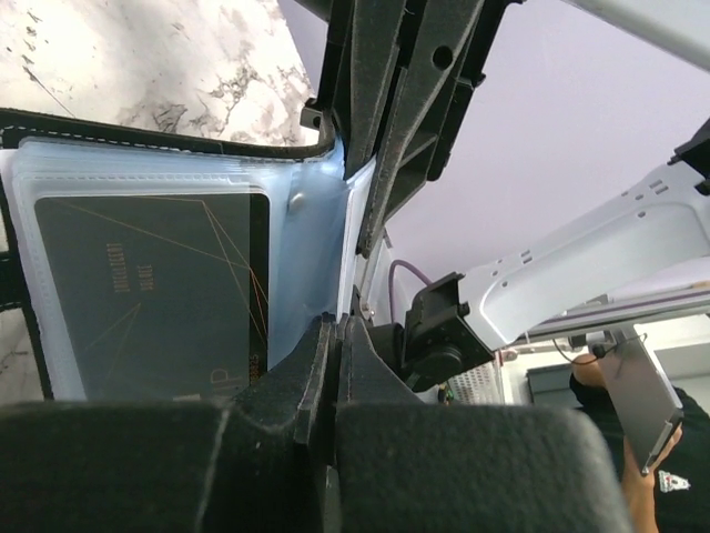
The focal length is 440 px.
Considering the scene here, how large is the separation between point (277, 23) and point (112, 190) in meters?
0.48

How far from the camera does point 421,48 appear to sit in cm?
16.6

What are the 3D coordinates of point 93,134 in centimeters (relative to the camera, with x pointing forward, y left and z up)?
(10.2, 6.3, 3.3)

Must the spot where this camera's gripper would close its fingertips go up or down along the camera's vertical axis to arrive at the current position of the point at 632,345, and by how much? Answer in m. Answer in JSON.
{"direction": "down", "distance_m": 0.118}

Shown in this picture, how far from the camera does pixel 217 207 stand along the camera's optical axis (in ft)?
0.39

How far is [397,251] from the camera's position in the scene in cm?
73.3

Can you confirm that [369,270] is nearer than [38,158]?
No

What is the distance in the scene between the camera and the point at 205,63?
34.1cm

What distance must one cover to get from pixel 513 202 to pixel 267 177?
597 mm

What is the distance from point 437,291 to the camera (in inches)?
16.28

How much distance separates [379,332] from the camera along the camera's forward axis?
432mm

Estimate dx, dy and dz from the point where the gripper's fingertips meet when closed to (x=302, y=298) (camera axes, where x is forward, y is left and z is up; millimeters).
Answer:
(-7, 12, 10)

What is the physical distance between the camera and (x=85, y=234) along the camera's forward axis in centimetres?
10.9

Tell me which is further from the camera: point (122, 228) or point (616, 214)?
point (616, 214)

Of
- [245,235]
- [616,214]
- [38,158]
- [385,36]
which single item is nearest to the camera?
[38,158]

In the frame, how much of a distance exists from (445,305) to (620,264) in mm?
141

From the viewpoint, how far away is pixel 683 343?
2.42 metres

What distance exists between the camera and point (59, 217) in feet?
0.34

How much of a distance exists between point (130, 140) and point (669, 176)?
13.91 inches

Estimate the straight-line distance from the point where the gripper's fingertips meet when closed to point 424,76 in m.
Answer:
0.10

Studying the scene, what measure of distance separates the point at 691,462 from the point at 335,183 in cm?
115.7

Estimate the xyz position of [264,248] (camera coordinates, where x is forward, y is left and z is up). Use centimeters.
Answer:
(12.9, 2.8, 0.7)

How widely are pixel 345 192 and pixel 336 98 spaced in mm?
82

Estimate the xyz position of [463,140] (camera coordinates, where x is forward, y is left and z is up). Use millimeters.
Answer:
(611, -147, 185)

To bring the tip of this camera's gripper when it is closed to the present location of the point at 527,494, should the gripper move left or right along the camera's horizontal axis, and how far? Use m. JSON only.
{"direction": "right", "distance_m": 0.018}

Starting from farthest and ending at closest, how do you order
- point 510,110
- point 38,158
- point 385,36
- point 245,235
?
point 510,110 > point 385,36 > point 245,235 > point 38,158

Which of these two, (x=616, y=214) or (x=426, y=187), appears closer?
(x=616, y=214)
